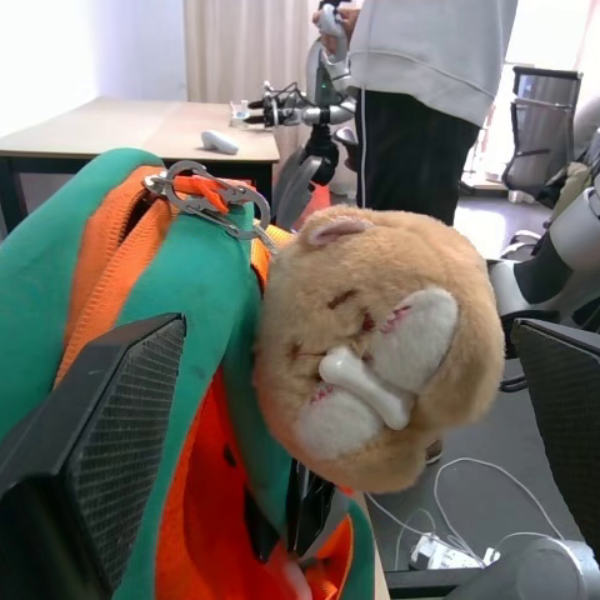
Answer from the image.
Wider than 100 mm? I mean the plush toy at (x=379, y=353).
Nope
